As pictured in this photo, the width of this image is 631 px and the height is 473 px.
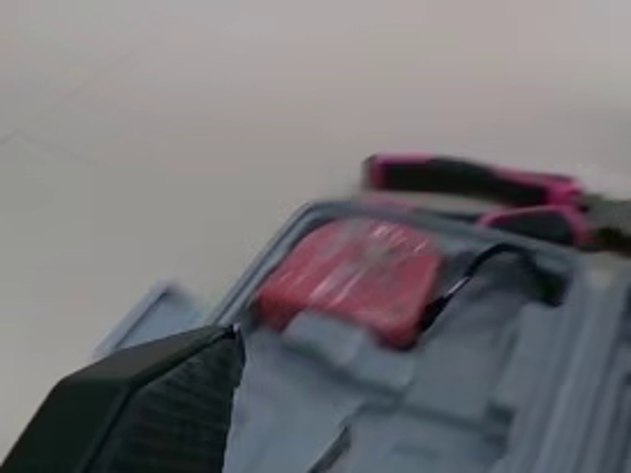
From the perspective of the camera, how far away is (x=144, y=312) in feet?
1.142

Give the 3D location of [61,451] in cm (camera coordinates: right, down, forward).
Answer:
(-1.9, 1.6, 7.2)

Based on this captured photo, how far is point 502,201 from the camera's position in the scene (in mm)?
401

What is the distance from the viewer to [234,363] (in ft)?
0.332

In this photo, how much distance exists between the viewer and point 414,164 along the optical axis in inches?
16.27

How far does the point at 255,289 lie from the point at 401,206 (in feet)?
0.241

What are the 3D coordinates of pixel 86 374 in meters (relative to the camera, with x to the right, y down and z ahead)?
(-0.019, 0.012, 0.082)

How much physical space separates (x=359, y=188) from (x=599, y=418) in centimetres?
17.1

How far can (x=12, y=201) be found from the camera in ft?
1.433

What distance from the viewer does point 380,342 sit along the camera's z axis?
0.327 metres

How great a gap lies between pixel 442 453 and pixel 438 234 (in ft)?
0.368

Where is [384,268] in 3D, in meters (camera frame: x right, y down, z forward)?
(0.027, 0.012, 0.348)

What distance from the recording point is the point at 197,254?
38.9 cm

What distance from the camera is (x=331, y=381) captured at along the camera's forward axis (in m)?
0.314

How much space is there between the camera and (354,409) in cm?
30.3

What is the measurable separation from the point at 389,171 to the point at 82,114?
6.86 inches
